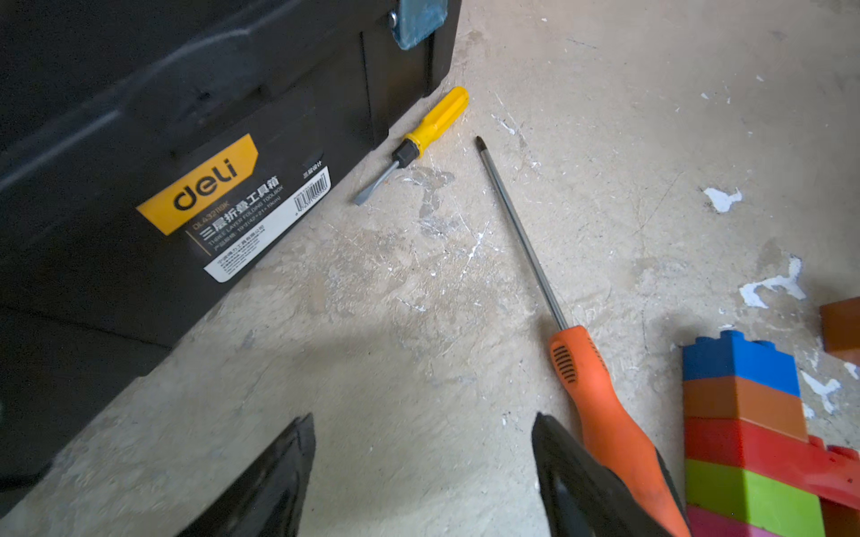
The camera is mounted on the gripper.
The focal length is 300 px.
(1) How far do you have to raise or lower the gripper, in its own frame, to point straight at the green brick at (x=736, y=493)?
Solution: Down: 5.6cm.
(2) What's the sideways correction so the jaws line up with the green brick at (x=736, y=493)?
Solution: Right: 13.5cm.
(3) What is the separation between the fingertips and the screwdriver at (x=452, y=105)?
Solution: ~21.6cm.
(4) how far till the fingertips are even with the green brick at (x=736, y=493)
Solution: ~1.2cm.
